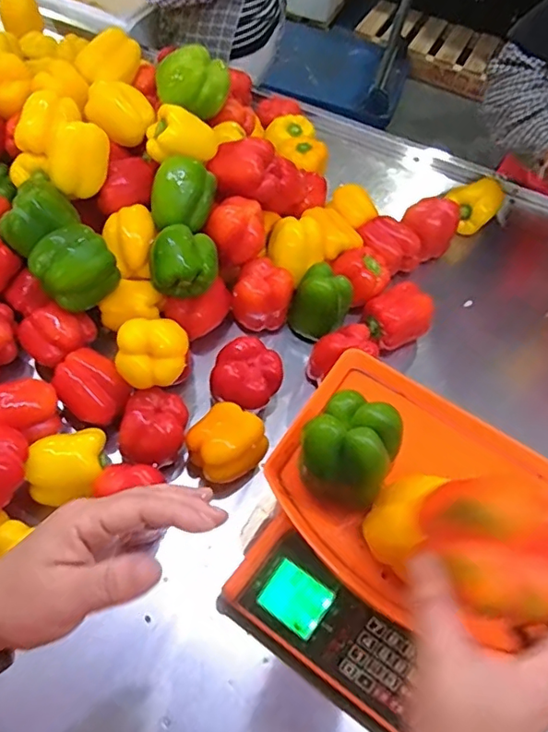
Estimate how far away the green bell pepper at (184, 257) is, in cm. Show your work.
Opposite edges: (182, 224), (182, 298)
Actual size ≈ 9.1 cm
Apparent size = 298 - 224 = 74 px
Focal length ≈ 550 px
Depth = focal length · actual size / apparent size = 550 · 9.1 / 74 = 67.6 cm
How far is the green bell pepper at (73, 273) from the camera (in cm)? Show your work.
Opposite edges: (47, 234), (98, 303)
Actual size ≈ 10.4 cm
Apparent size = √((98 - 47)² + (303 - 234)²) = 86 px
Depth = focal length · actual size / apparent size = 550 · 10.4 / 86 = 66.5 cm
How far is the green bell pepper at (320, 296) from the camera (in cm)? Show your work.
Opposite edges: (330, 266), (296, 334)
Actual size ≈ 10.0 cm
Apparent size = √((330 - 296)² + (334 - 266)²) = 76 px
Depth = focal length · actual size / apparent size = 550 · 10.0 / 76 = 72.4 cm
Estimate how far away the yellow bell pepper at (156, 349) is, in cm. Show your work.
Opposite edges: (115, 355), (188, 355)
Actual size ≈ 8.2 cm
Apparent size = 188 - 115 = 73 px
Depth = focal length · actual size / apparent size = 550 · 8.2 / 73 = 61.8 cm
